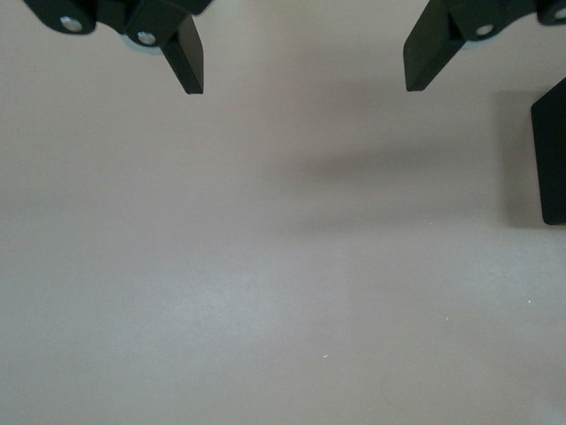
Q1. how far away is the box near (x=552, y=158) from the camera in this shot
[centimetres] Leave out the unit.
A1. 53.7

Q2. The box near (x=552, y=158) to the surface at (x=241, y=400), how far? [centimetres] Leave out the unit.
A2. 61.7

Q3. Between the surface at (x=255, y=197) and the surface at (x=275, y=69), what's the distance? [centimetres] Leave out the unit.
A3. 24.1

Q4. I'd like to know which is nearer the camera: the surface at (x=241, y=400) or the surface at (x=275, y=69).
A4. surface at (x=241, y=400)

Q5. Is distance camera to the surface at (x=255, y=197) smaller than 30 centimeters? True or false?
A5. false

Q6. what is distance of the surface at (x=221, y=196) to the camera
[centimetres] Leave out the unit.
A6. 58.2

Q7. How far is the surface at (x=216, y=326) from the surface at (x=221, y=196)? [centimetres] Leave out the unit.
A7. 21.2

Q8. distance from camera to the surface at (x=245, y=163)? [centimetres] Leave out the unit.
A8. 59.2

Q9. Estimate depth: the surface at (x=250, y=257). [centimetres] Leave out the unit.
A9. 56.4

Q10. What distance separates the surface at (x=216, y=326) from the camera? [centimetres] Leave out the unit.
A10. 54.5

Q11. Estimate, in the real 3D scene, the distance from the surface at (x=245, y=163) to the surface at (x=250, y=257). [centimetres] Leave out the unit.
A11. 16.1

